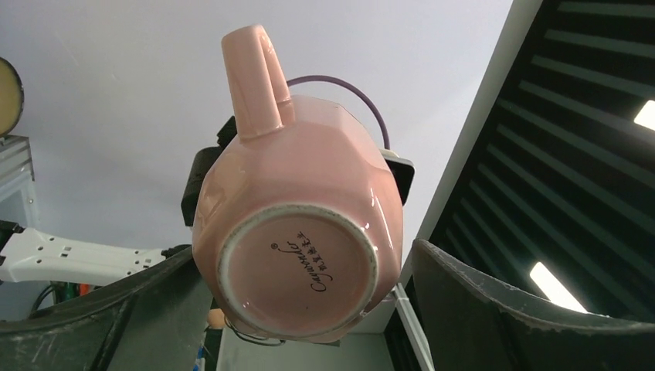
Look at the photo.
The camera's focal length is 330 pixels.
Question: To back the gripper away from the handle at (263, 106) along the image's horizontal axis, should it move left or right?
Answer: Right.

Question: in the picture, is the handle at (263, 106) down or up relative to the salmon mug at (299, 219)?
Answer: Up.

